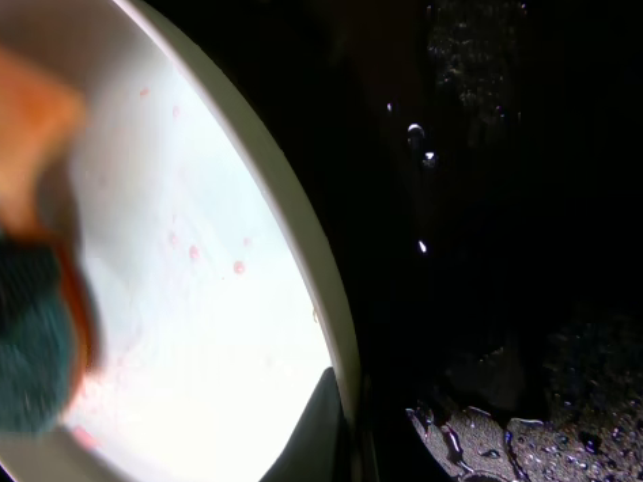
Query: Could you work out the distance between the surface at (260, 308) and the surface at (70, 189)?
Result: about 7.1 centimetres
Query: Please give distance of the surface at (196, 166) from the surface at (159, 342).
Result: about 6.3 centimetres
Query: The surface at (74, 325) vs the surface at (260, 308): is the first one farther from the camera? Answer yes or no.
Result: yes
